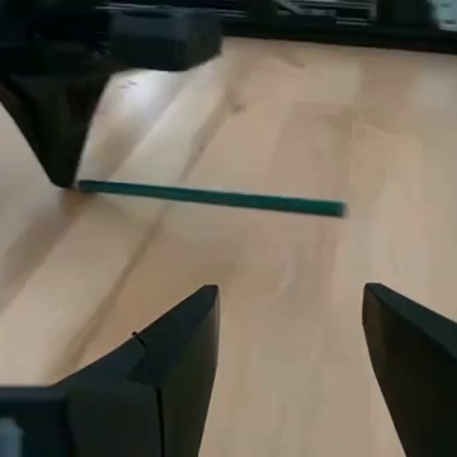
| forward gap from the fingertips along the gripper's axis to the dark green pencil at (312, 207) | 4.9 in |
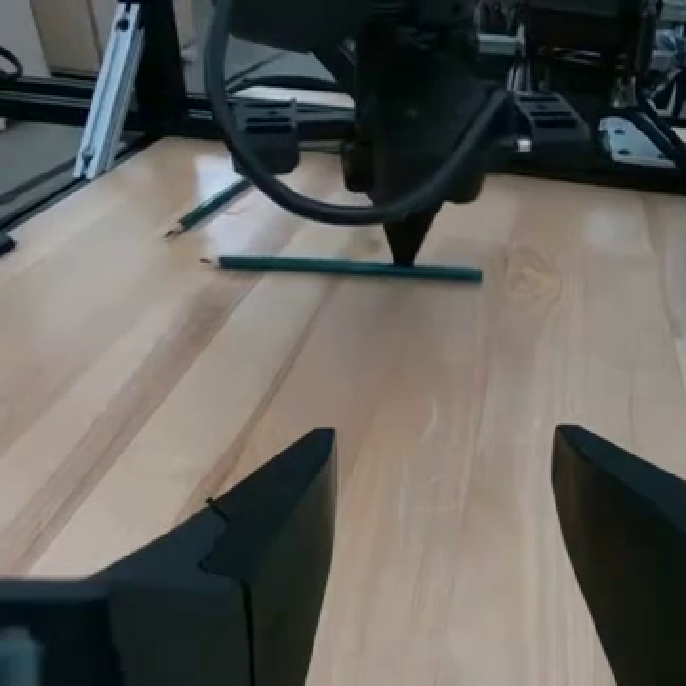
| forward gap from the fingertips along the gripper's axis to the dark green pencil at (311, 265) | 10.6 in |
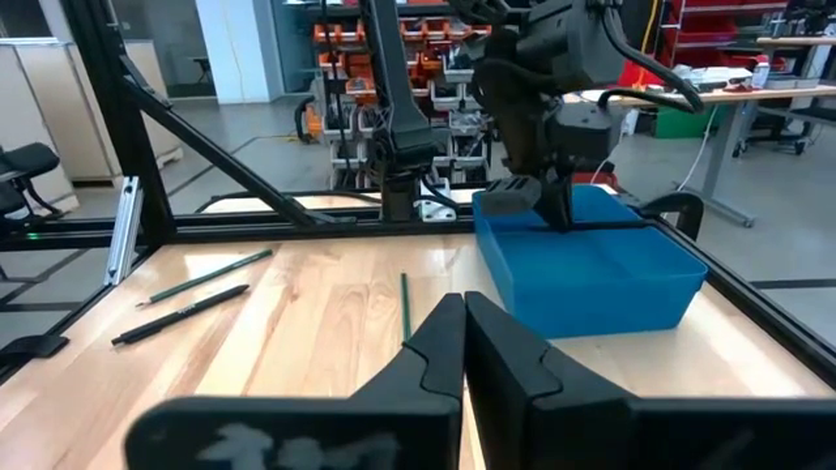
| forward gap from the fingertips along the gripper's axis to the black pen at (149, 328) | 10.9 in |
